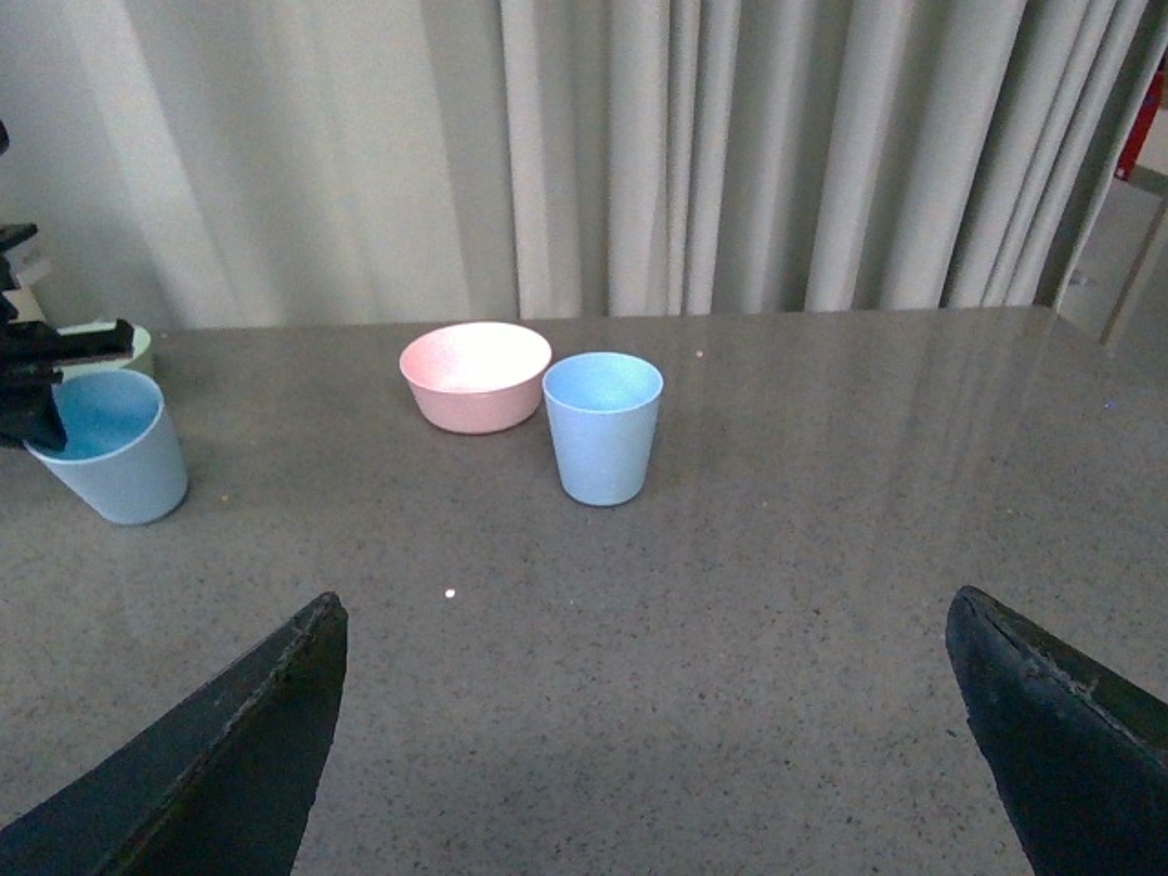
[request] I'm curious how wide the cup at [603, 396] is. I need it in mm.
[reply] 65 mm
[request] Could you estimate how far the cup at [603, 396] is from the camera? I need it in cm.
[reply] 50.4 cm
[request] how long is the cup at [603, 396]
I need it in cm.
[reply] 10.4 cm
